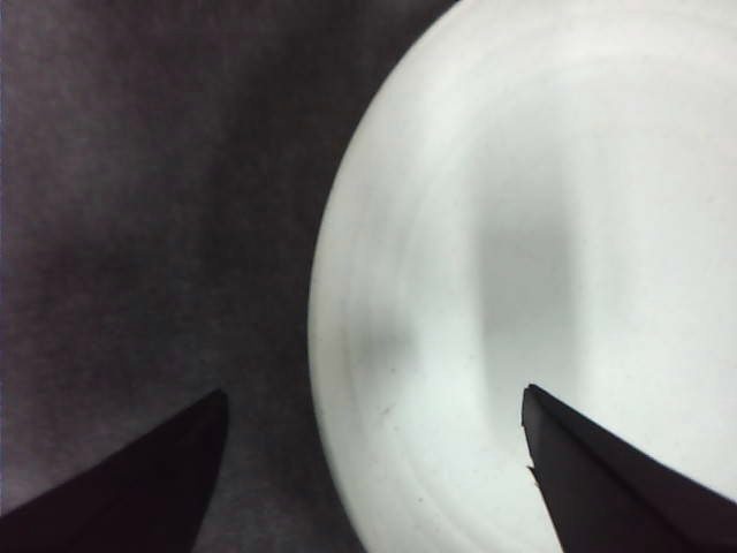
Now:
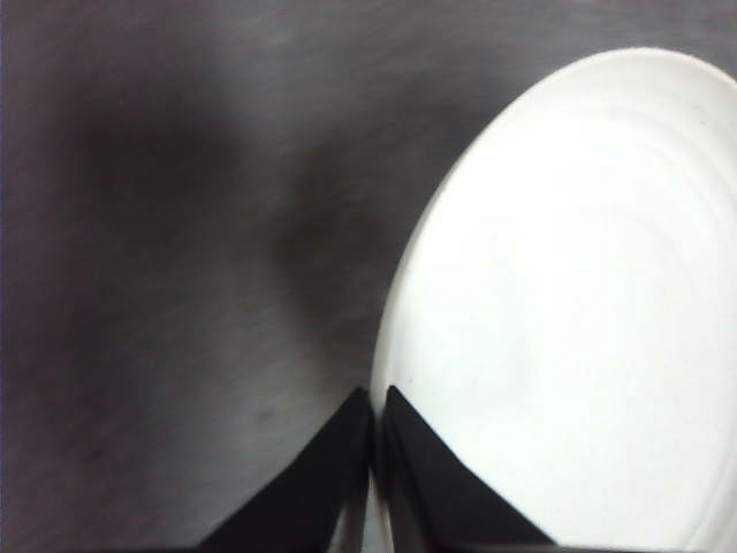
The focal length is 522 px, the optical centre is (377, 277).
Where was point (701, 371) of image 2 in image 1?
out of view
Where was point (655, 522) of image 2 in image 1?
out of view
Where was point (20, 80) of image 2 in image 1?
out of view
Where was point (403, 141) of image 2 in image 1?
out of view
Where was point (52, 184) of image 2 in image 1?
out of view
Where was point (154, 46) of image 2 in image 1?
out of view
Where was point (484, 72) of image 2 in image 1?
out of view
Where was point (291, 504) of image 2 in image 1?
on the gripper
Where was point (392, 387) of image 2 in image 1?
on the gripper
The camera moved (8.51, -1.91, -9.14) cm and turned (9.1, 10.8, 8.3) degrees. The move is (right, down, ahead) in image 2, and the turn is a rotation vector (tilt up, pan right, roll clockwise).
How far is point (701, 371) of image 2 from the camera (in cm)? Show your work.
Match in image 1: out of view, so can't triangulate
Depth by eye ≈ 18.3 cm
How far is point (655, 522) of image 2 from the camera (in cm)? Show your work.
Match in image 1: out of view, so can't triangulate
Depth by eye ≈ 17.5 cm
